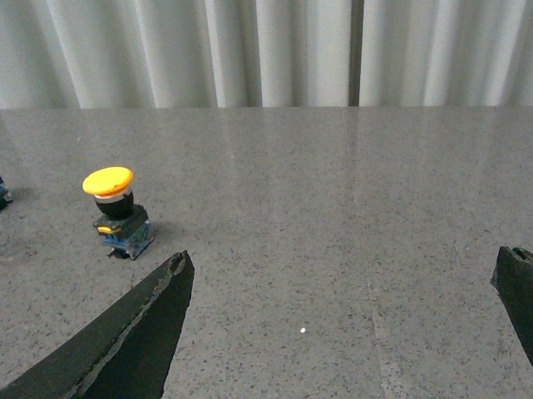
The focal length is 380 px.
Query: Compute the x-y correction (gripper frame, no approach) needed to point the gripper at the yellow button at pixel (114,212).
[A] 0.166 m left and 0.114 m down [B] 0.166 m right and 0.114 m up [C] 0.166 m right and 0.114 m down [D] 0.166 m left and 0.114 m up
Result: A
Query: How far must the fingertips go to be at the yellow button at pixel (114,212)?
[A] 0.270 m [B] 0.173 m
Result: A
